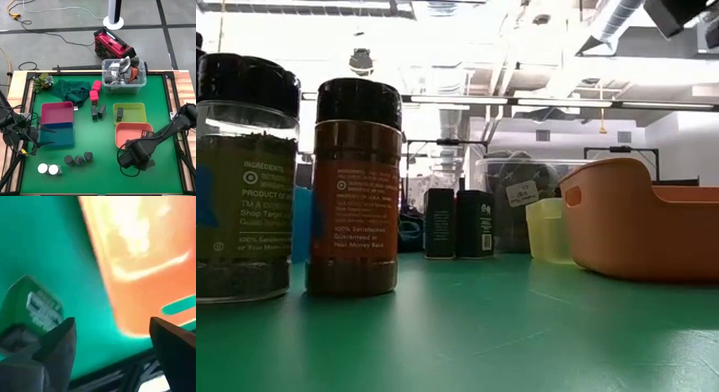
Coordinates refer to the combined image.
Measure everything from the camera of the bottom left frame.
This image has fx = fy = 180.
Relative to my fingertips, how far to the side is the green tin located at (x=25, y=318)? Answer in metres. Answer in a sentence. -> Relative to the jaws, the side-to-side position of the green tin located at (x=25, y=318) is 0.067 metres left.
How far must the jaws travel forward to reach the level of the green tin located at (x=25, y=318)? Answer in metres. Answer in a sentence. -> Measured along the approach axis, the fingertips are short of the green tin located at (x=25, y=318) by 0.025 metres.
